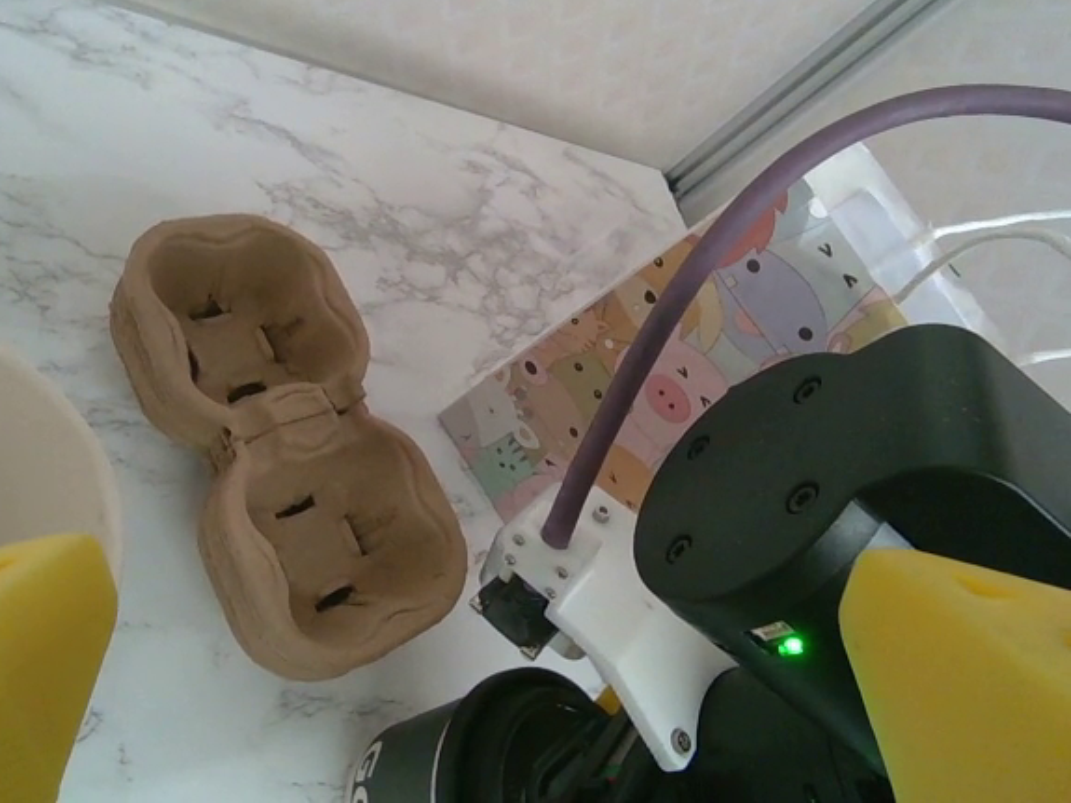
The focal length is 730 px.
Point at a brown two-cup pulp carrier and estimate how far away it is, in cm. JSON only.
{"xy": [280, 449], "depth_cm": 31.8}
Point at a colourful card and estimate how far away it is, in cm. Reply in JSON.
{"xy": [699, 356], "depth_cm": 34.4}
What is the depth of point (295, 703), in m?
0.344
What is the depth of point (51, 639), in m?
0.083
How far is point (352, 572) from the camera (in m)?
0.353
